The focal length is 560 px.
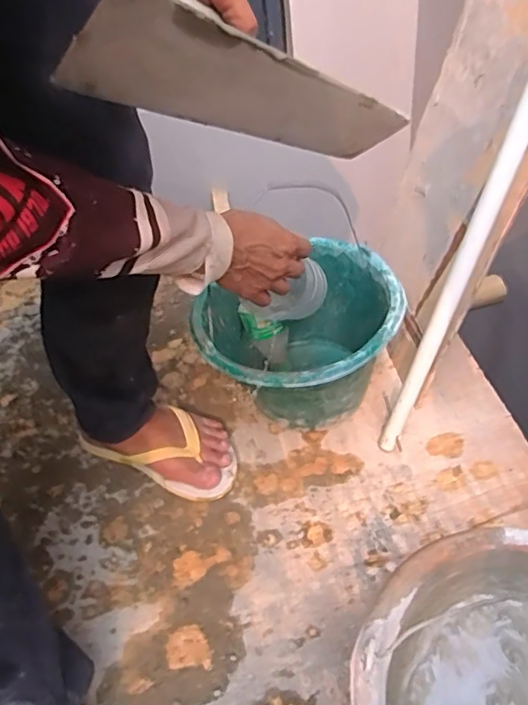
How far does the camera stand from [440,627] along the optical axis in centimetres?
47.4

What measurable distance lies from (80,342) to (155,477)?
22.0 centimetres

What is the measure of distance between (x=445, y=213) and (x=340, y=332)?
0.24 meters

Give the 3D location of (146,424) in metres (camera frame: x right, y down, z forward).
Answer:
(-0.152, 0.093, 0.748)

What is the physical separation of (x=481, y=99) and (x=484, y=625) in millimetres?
548

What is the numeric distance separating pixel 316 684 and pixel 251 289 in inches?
15.56

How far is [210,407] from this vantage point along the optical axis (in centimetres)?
83.5

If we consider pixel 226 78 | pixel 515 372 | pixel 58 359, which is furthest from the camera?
pixel 515 372

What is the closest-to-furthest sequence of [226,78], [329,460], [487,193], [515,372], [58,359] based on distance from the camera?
[226,78], [487,193], [58,359], [329,460], [515,372]

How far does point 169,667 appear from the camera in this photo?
587 mm

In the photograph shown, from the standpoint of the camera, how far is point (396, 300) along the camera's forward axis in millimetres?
672

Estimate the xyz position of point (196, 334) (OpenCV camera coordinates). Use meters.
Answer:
(-0.084, -0.024, 0.710)

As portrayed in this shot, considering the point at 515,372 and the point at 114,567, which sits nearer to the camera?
the point at 114,567

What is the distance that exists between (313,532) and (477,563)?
0.24m

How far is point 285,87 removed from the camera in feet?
1.41

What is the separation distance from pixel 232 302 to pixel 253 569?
0.36 meters

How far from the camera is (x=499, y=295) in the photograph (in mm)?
1121

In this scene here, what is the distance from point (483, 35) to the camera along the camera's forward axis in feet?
1.98

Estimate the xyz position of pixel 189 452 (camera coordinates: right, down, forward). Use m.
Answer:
(-0.097, 0.130, 0.746)

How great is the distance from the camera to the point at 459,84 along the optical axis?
65.7cm

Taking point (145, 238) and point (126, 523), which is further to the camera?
point (126, 523)

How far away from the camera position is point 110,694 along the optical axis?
1.880 ft

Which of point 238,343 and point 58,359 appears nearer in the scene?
point 58,359
